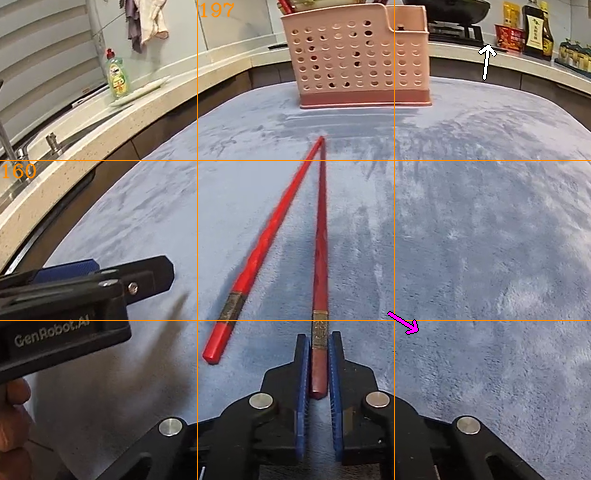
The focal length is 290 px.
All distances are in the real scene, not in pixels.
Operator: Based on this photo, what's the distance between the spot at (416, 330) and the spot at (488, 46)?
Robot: Somewhere around 37.6 inches.
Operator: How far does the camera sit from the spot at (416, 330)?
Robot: About 4.5 inches from the camera.
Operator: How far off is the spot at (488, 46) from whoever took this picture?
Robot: I'd say 23.5 inches.
